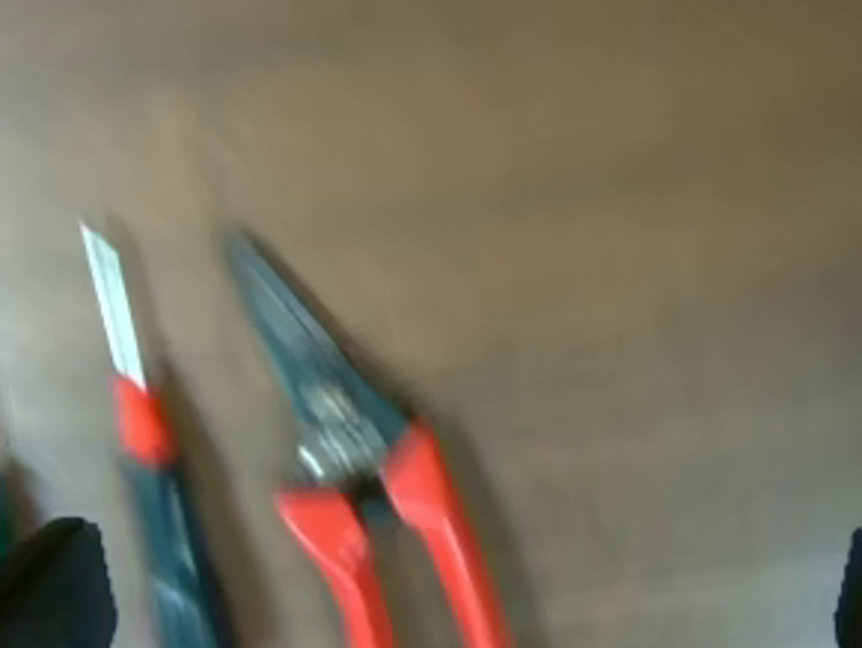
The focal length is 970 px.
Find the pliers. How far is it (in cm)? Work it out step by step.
Location: (373, 471)
Edges: (289, 528), (443, 466)
Apparent span = sqrt((443 - 289)**2 + (528 - 466)**2) = 166 px
True span ~ 4.9 cm
Distance = focal length * true span / apparent span = 970 * 4.9 / 166 = 28.6 cm
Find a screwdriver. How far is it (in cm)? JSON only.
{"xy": [188, 595], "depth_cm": 27.5}
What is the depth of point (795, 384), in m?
0.30
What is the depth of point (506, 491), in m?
0.30
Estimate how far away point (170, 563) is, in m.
0.28
